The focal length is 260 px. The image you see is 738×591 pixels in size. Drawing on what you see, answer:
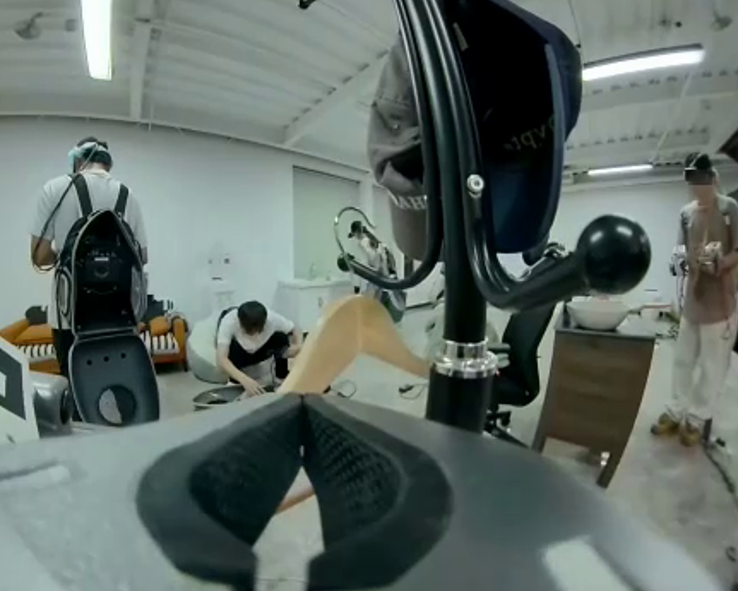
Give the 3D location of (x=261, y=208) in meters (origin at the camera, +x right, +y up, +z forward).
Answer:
(-1.375, 1.138, 3.024)

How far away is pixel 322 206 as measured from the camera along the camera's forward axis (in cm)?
380.5

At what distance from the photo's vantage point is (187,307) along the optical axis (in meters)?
2.469

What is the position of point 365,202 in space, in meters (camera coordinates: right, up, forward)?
(-0.022, 1.633, 4.451)

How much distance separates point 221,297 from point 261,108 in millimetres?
2329

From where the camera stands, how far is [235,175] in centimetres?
273.7

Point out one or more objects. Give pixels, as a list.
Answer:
- dark garment (524, 88)

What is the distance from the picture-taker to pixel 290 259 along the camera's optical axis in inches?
134.28

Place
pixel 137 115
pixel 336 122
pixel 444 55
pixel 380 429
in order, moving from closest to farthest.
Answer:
pixel 380 429, pixel 444 55, pixel 137 115, pixel 336 122

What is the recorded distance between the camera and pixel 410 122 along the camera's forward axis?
0.246m

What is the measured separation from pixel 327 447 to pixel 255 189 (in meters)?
3.503

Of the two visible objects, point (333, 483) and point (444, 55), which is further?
point (444, 55)

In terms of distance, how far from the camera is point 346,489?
8.2cm

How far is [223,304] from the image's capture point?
2607mm

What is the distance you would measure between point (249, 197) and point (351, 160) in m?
1.918

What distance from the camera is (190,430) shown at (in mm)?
61

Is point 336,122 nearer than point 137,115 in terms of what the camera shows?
No

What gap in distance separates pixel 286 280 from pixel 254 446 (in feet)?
11.325
